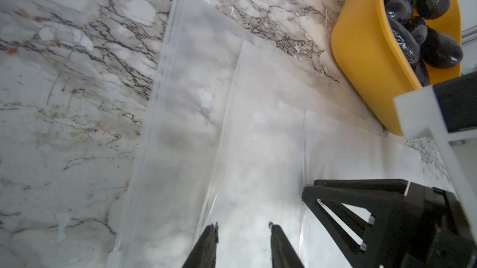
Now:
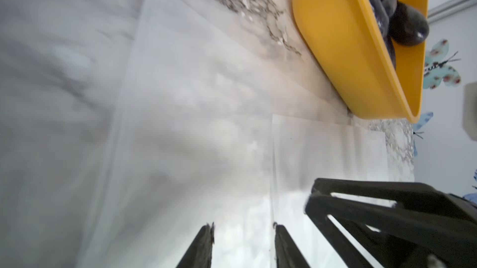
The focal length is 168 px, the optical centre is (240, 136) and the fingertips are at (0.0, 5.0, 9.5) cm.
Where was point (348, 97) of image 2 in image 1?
[380, 114]
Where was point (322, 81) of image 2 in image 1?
[358, 103]
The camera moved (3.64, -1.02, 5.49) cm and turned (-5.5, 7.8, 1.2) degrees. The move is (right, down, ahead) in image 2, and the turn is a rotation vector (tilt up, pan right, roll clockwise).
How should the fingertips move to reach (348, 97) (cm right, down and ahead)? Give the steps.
In image 1: (380, 114)
Lens distortion: small
Without the rotation = (380, 114) rotated by (5.5, -7.8, -1.2) degrees = (346, 98)
Parallax in x = 346 - 348 = -2 px, too small to triangulate
Depth by eye: about 23.7 cm
Right of the camera: about 15.2 cm
Down from the camera: about -5.3 cm
Offset = (right, down, depth) - fingertips = (15.2, -5.3, 23.7) - (0.0, 5.0, 9.5) = (15.2, -10.3, 14.2) cm
Is that point where the fingertips would close? no
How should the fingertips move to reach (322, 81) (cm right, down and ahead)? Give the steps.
In image 1: (358, 103)
Lens distortion: small
Without the rotation = (358, 103) rotated by (5.5, -7.8, -1.2) degrees = (328, 87)
Parallax in x = 328 - 322 = 6 px, too small to triangulate
Depth by eye: about 23.0 cm
Right of the camera: about 11.3 cm
Down from the camera: about -7.1 cm
Offset = (right, down, depth) - fingertips = (11.3, -7.1, 23.0) - (0.0, 5.0, 9.5) = (11.3, -12.1, 13.5) cm
Is that point where the fingertips would close? no
